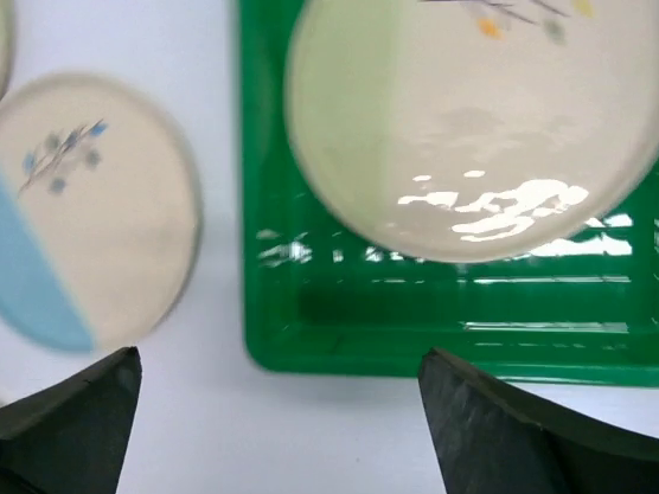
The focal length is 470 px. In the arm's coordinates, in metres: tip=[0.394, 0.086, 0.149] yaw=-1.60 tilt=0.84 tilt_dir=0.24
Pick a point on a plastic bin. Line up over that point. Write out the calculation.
Plastic bin: at (375, 320)
Going straight down, the gripper lands at: (351, 309)
Offset right in the picture ~ 0.015 m
Offset up in the picture ~ -0.007 m
Picture right, in the arm's axes = (cos(yaw), sin(yaw)) = (cos(-1.60), sin(-1.60)) = (-0.029, -1.000)
Picture up, in the arm's axes = (-sin(yaw), cos(yaw)) = (1.000, -0.029)
Move = offset right * picture right + offset up * picture up = 0.015 * (-0.029, -1.000) + (-0.007) * (1.000, -0.029) = (-0.007, -0.015) m
Goal = tip + move = (0.394, 0.086) + (-0.007, -0.015) = (0.387, 0.071) m
Length of the move = sqrt((-0.007)**2 + (-0.015)**2) = 0.017 m
Lined up to begin with (within 0.02 m)? 0.017 < 0.02, so yes
